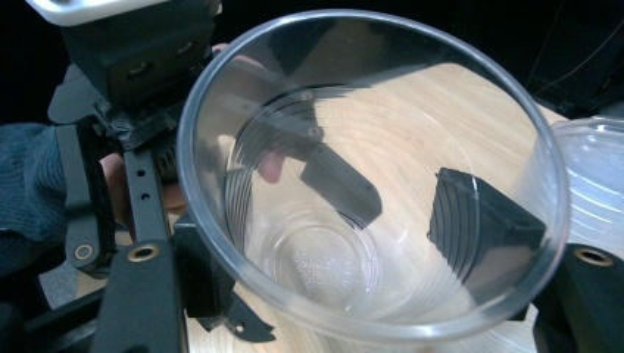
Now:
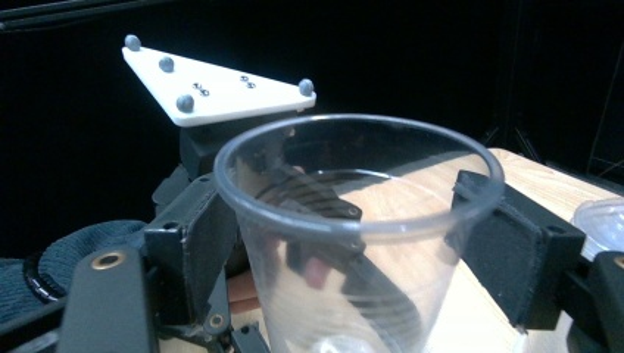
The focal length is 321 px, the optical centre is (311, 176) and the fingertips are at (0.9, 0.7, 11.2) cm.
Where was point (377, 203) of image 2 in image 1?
[331, 117]
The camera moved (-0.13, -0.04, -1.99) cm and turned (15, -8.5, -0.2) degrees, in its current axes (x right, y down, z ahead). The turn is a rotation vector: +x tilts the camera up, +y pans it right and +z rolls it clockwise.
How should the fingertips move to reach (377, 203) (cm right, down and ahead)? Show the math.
Match in image 1: (331, 117)
Lens distortion: small
Corrected for the turn = (331, 117) rotated by (-15, 8.5, 0.2) degrees = (379, 202)
Disparity in x = 379 − 377 = 2 px, too small to triangulate
Estimated depth ≈ 11.6 cm
Right of the camera = (x − centre x) × depth ÷ focal length = (377 − 311) × 11.6 ÷ 321 = 2.4 cm
Down from the camera = (y − centre y) × depth ÷ focal length = (203 − 176) × 11.6 ÷ 321 = 1.0 cm
Offset = (right, down, depth) − fingertips = (2.4, 1.0, 11.6) − (0.9, 0.7, 11.2) = (1.5, 0.3, 0.4) cm
Between the fingers? yes
